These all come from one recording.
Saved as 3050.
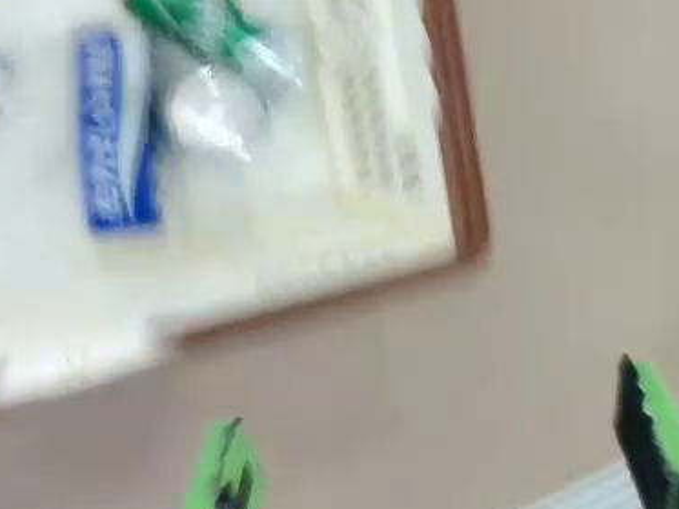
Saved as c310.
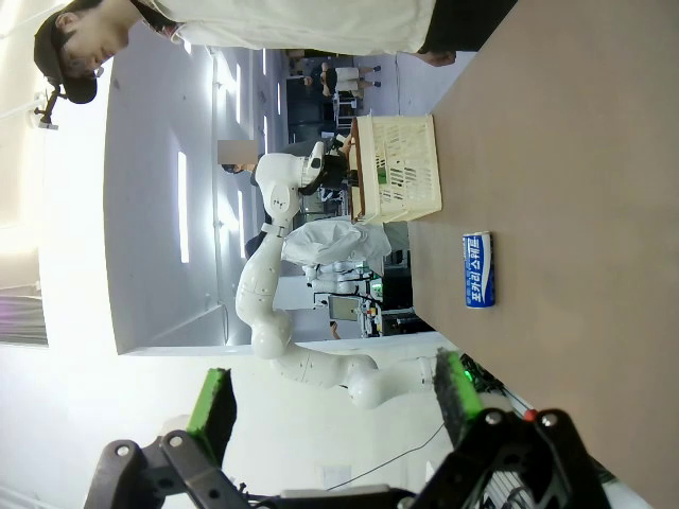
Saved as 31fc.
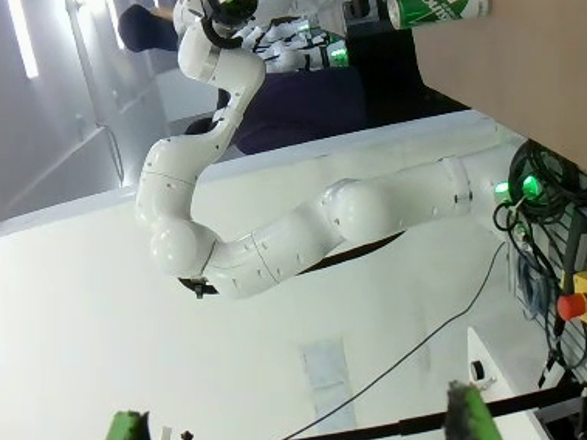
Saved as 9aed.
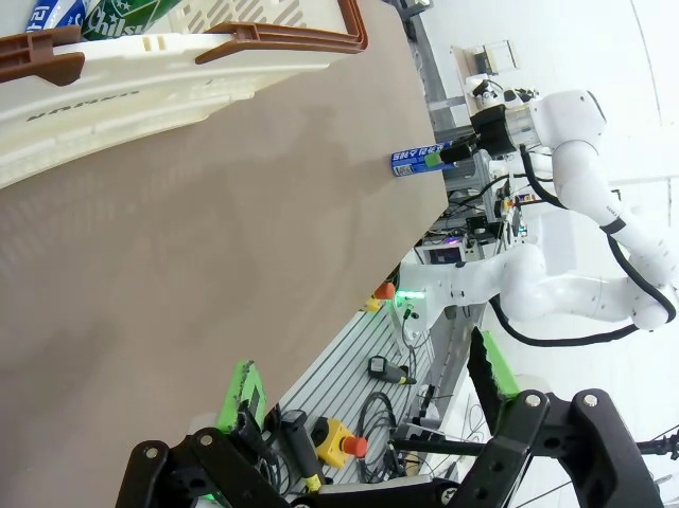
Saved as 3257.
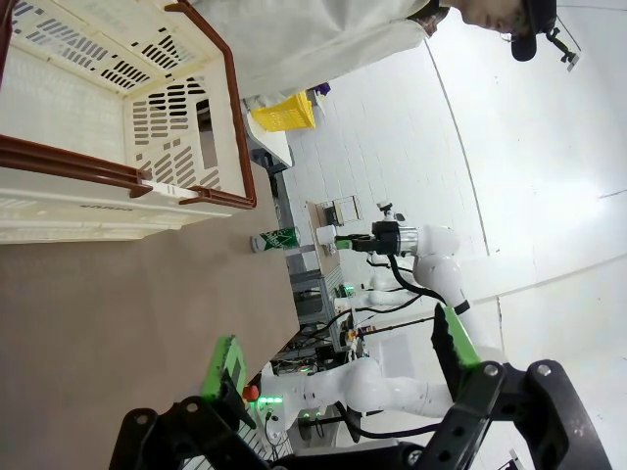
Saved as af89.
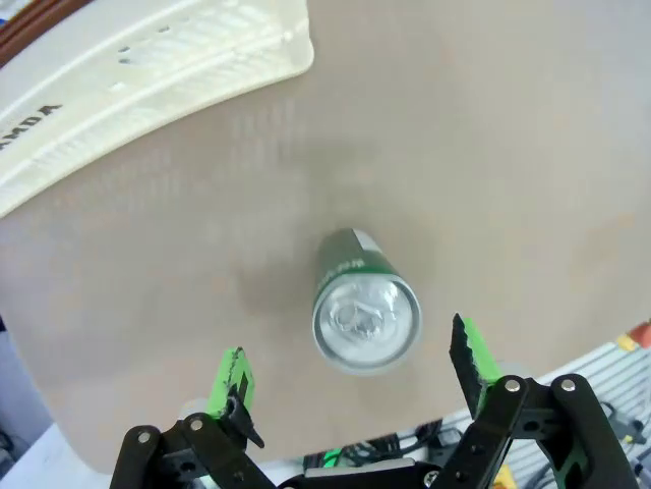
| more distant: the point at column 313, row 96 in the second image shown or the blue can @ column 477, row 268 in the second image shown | The point at column 313, row 96 in the second image shown. |
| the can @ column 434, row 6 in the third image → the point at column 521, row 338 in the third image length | 87.9 cm. |
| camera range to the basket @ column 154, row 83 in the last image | 17.9 cm. |
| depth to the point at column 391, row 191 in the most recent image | 29.0 cm. |
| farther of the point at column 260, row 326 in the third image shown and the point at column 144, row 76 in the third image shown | The point at column 144, row 76 in the third image shown. |
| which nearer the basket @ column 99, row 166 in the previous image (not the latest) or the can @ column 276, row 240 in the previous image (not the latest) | The basket. |
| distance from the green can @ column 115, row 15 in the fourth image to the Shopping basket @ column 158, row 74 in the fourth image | 13.3 cm. |
